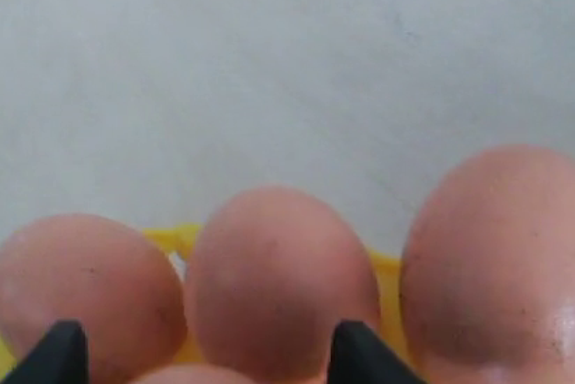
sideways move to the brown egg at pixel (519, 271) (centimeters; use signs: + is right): 5.2
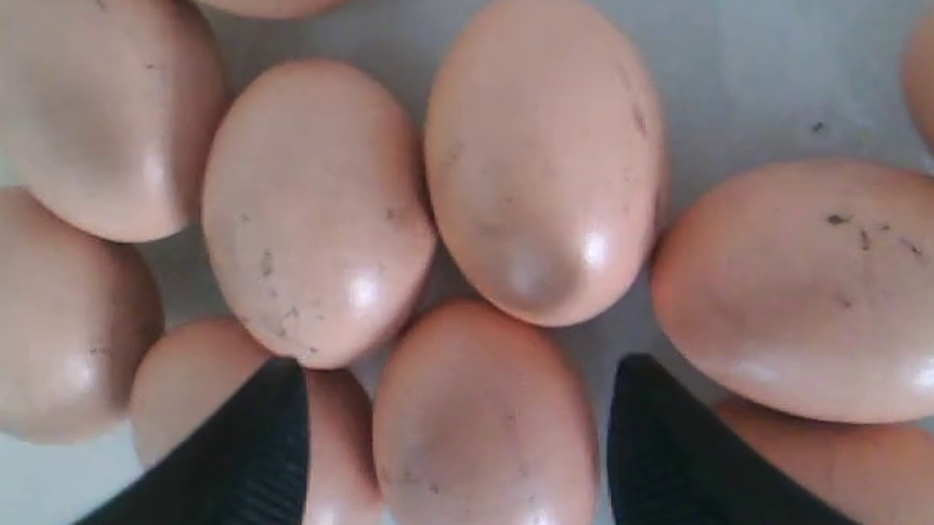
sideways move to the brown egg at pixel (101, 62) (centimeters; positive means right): -6.0
